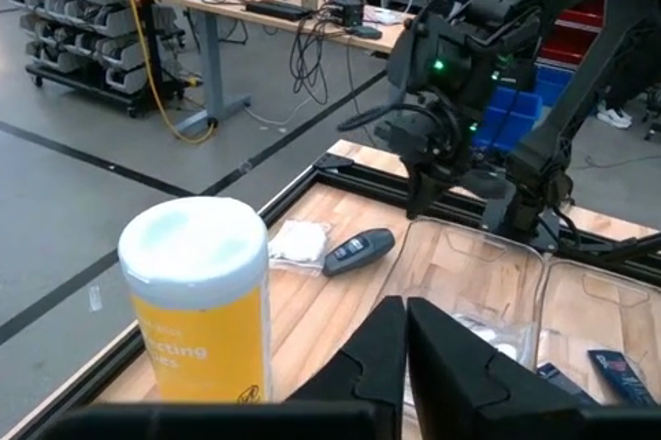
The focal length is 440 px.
Can you estimate how wide the white lid actually is?

I'd say 0.102 m.

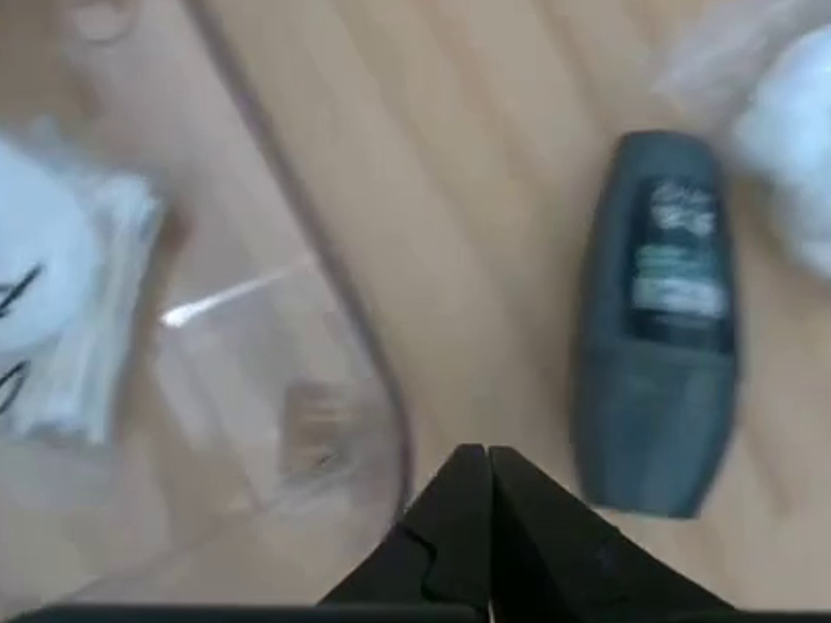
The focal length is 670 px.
Can you estimate how wide the grey oval stick actually is?

I'd say 0.042 m.

